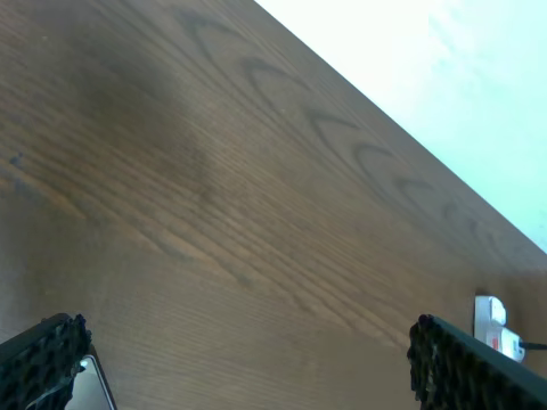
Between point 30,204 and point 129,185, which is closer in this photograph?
point 30,204

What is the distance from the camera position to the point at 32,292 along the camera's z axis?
27.2 centimetres

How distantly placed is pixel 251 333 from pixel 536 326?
750 mm

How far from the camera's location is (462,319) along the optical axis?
0.649 metres

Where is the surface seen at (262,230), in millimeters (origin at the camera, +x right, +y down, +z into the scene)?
(-13, 29, 421)

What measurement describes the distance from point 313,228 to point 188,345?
21.0 centimetres

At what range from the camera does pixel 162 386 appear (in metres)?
0.320

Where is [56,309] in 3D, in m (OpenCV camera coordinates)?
(-0.171, 0.082, 0.280)

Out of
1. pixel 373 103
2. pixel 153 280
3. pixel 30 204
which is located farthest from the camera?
pixel 373 103

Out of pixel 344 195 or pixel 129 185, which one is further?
pixel 344 195

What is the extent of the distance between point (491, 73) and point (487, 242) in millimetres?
376

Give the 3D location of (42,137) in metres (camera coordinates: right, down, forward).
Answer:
(-0.193, -0.057, 0.296)

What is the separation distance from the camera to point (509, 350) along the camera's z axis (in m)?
0.610

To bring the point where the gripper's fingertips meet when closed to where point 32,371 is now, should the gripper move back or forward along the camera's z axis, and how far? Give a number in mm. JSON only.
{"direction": "back", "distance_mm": 23}

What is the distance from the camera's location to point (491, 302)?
66.7cm

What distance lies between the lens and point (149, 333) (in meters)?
0.321

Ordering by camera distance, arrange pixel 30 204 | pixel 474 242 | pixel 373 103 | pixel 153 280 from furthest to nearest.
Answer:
pixel 474 242 → pixel 373 103 → pixel 153 280 → pixel 30 204

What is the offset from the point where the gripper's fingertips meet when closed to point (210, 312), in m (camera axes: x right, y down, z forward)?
(-0.055, 0.072, 0.267)

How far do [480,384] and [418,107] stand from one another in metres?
0.591

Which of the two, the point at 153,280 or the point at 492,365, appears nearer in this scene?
the point at 492,365

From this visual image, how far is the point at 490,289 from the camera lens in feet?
2.406

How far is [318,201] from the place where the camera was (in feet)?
1.592

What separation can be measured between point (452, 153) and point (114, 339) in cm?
62.4

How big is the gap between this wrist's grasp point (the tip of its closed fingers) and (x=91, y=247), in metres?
0.256

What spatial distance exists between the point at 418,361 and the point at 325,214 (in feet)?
1.299

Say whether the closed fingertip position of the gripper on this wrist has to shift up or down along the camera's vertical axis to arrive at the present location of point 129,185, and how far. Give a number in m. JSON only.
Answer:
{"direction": "up", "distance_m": 0.052}

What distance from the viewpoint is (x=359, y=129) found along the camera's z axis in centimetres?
57.0
